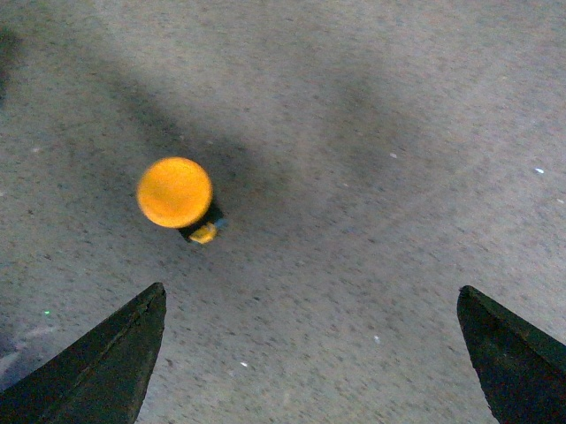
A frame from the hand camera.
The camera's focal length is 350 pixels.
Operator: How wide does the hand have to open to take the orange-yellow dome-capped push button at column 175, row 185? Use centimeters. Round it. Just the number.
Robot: 4
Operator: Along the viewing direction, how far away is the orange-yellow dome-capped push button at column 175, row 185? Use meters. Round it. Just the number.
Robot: 0.18
